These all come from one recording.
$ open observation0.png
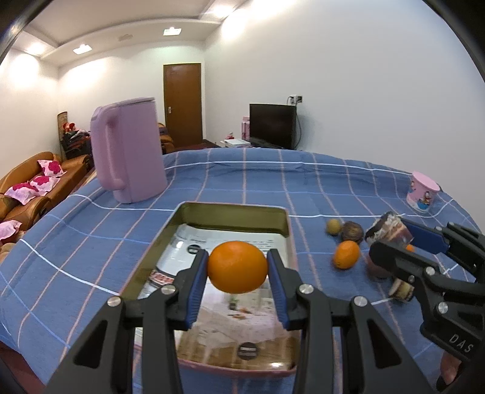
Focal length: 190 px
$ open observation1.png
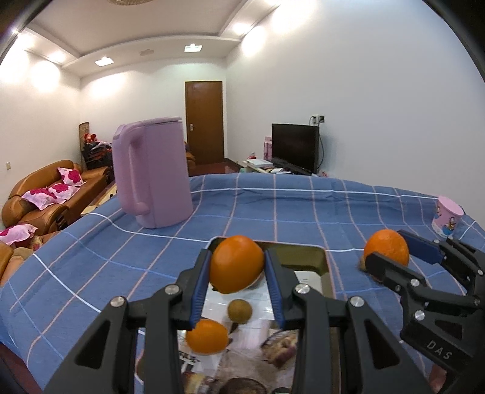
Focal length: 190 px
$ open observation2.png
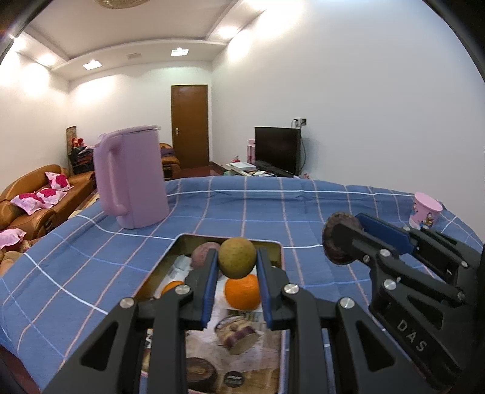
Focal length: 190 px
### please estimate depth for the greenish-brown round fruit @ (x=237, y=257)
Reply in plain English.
The estimated depth of the greenish-brown round fruit @ (x=237, y=257) from the camera is 0.105 metres.

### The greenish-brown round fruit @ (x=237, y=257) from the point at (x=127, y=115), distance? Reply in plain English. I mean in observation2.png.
Between the greenish-brown round fruit @ (x=237, y=257) and the point at (x=127, y=115), the distance is 4.377 metres.

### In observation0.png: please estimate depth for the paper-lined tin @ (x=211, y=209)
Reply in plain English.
The depth of the paper-lined tin @ (x=211, y=209) is 0.257 metres.

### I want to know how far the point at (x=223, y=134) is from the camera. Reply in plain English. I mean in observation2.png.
The scene depth at the point at (x=223, y=134) is 3.496 metres.

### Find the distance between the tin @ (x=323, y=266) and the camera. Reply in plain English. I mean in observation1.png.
The distance from the camera to the tin @ (x=323, y=266) is 0.203 metres.

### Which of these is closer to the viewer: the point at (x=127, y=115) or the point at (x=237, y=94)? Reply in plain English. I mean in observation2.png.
Of the point at (x=237, y=94) and the point at (x=127, y=115), the one nearer the lens is the point at (x=237, y=94).

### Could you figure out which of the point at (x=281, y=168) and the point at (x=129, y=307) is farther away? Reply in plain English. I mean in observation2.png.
Comparing how far the point at (x=281, y=168) and the point at (x=129, y=307) are from the camera, the farther is the point at (x=281, y=168).

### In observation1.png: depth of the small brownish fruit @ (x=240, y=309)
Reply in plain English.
From the lens, the small brownish fruit @ (x=240, y=309) is about 0.162 metres away.

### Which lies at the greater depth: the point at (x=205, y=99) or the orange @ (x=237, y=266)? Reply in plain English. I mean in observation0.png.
As for the point at (x=205, y=99) and the orange @ (x=237, y=266), the farther away is the point at (x=205, y=99).

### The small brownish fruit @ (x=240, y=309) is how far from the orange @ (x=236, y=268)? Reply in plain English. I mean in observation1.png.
The direct distance between the orange @ (x=236, y=268) and the small brownish fruit @ (x=240, y=309) works out to 0.086 metres.

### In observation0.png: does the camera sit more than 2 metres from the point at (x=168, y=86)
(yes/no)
Yes.

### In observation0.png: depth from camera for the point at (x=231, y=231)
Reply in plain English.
Judging by eye, the point at (x=231, y=231) is 0.269 metres from the camera.

